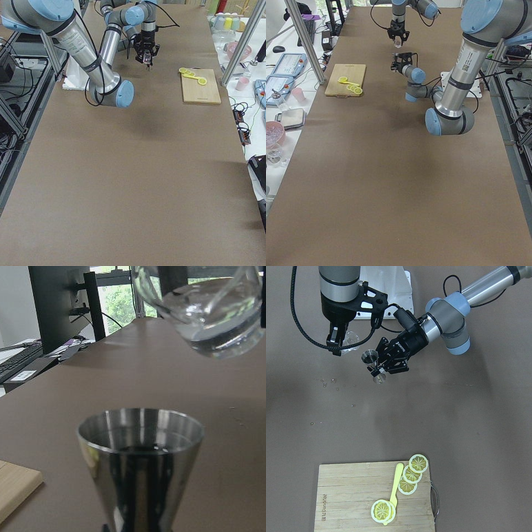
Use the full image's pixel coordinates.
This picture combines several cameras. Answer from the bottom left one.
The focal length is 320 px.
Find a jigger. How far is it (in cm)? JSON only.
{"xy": [141, 454], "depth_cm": 9.5}
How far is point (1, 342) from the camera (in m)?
2.364
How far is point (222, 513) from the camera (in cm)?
35.0
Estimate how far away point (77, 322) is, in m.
1.147
